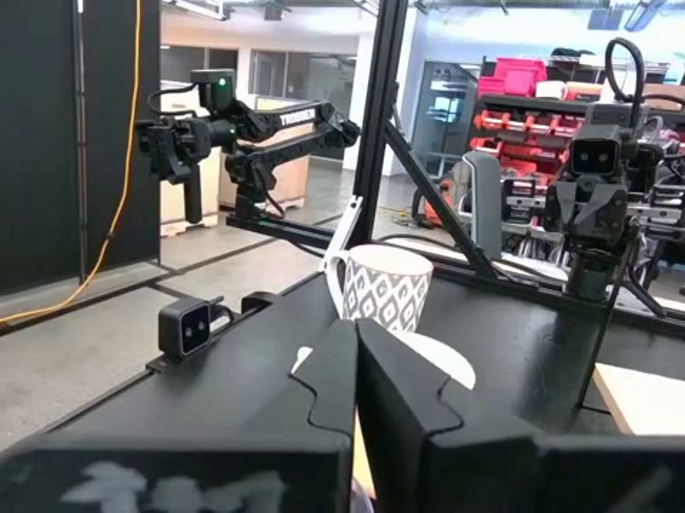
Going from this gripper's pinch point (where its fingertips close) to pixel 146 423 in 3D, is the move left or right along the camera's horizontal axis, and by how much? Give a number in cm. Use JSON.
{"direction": "left", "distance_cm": 15.3}

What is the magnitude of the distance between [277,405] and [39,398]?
211.3cm

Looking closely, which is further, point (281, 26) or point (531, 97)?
point (281, 26)

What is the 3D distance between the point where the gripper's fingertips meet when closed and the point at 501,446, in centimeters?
6.8

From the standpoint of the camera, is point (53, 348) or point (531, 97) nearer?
point (53, 348)

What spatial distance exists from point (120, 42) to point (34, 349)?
66.85 inches

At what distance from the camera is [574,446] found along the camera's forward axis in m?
0.036

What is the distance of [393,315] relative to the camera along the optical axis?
17.44 inches

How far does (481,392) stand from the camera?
455mm

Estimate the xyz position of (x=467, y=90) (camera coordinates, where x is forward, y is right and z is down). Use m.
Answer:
(4.550, 1.192, -1.604)

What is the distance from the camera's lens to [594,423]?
430mm

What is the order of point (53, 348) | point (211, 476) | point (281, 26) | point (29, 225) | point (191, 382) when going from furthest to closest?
1. point (281, 26)
2. point (29, 225)
3. point (53, 348)
4. point (191, 382)
5. point (211, 476)

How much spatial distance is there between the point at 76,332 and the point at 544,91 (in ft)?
8.620

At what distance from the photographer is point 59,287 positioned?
267.0 cm

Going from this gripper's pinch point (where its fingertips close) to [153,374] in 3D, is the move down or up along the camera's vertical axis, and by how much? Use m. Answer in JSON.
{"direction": "down", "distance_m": 0.087}

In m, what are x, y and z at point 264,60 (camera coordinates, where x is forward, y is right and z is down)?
(4.660, -0.803, -2.002)

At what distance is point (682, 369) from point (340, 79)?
4.363 m

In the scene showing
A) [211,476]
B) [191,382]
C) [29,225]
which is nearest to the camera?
[211,476]

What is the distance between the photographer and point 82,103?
234.9cm

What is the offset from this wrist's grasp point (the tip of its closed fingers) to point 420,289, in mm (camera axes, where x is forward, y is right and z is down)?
(336, 70, 12)

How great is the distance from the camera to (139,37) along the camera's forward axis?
2.562 m

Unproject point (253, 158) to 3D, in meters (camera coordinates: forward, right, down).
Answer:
(0.865, -0.171, -0.185)

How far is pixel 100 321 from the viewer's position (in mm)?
2371

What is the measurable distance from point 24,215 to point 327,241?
211.8cm

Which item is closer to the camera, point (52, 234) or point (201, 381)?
point (201, 381)

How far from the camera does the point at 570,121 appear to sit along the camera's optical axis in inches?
89.87

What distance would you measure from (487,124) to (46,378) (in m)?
2.439
